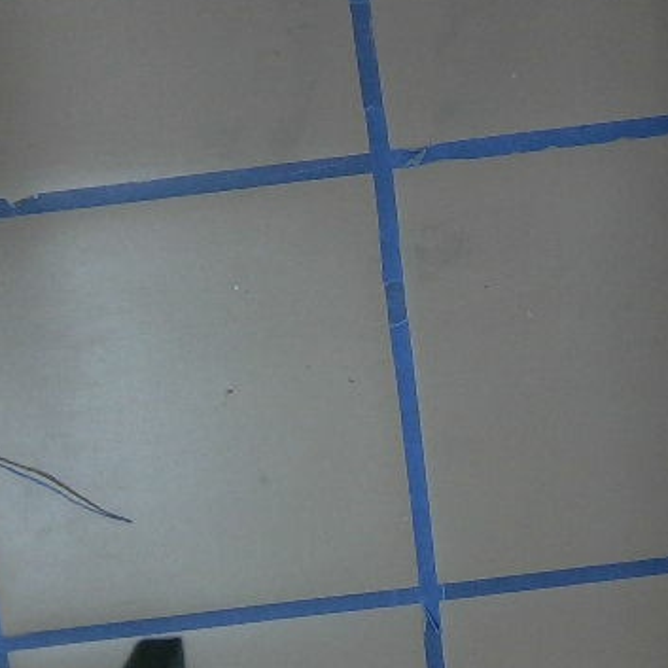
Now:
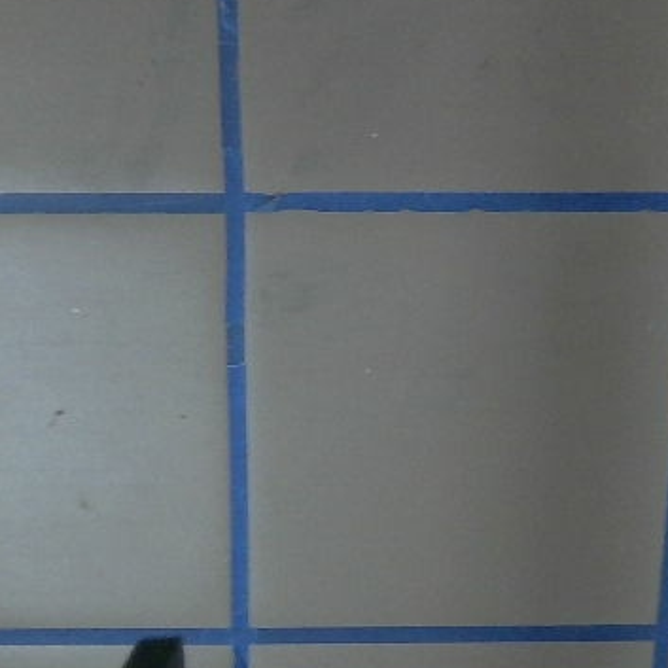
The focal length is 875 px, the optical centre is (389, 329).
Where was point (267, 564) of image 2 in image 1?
[447, 520]
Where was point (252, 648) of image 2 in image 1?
[443, 604]
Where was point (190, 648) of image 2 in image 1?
[378, 612]
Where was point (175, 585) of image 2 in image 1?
[358, 551]
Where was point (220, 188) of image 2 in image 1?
[365, 148]
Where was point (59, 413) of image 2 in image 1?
[229, 392]
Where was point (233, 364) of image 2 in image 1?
[395, 322]
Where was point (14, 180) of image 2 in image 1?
[163, 166]
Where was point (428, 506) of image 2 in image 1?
[602, 442]
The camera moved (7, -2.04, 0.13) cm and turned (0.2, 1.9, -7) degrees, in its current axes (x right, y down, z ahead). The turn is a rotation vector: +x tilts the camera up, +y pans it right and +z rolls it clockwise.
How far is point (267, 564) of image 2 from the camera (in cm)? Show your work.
In image 1: (447, 520)
Lens distortion: small
Corrected for the turn = (447, 520) rotated by (-0.2, -1.9, 7) degrees = (394, 527)
Disparity in x = 394 - 267 = 127 px
Pixels from centre = 394 - 389 = 5 px
Depth = (focal length · move right - pixels from centre · move ahead) / disparity = (875 · 7 - 5 · 0.13) / 127 = (6125 - 0.65) / 127 = 6124.35 / 127 = 48.2 cm
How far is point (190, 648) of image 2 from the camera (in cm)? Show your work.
In image 1: (378, 612)
Lens distortion: small
Corrected for the turn = (378, 612) rotated by (-0.2, -1.9, 7) degrees = (314, 611)
Disparity in x = 314 - 190 = 124 px
Pixels from centre = 314 - 389 = -75 px
Depth = (focal length · move right - pixels from centre · move ahead) / disparity = (875 · 7 - (-75) · 0.13) / 124 = (6125 - (-9.75)) / 124 = 6134.75 / 124 = 49.5 cm
